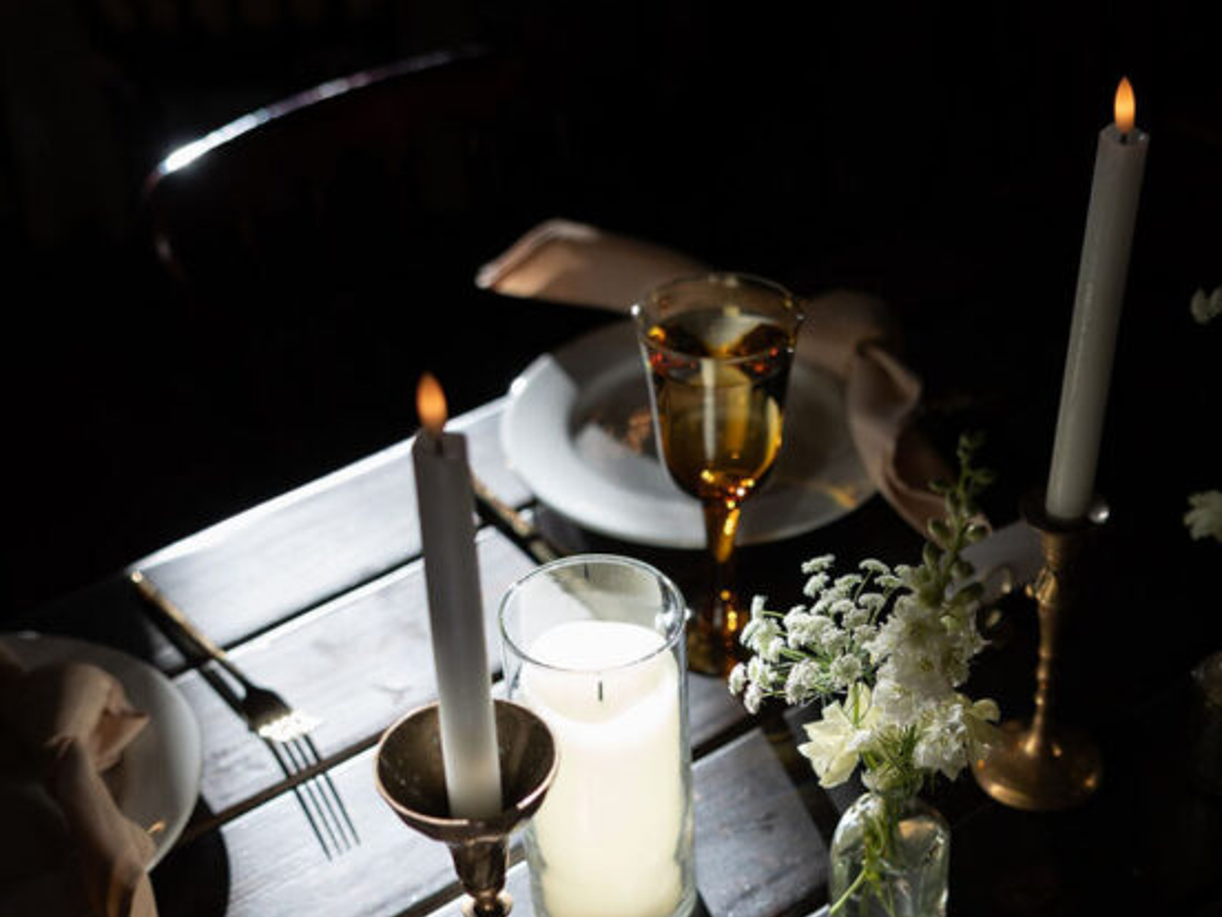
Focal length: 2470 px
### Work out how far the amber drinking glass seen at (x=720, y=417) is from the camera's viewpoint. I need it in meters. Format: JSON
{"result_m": 1.204}

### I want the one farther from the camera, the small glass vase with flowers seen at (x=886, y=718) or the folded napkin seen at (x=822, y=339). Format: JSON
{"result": "folded napkin"}

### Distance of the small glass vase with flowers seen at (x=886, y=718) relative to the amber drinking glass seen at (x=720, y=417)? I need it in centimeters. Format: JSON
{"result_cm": 27.9}

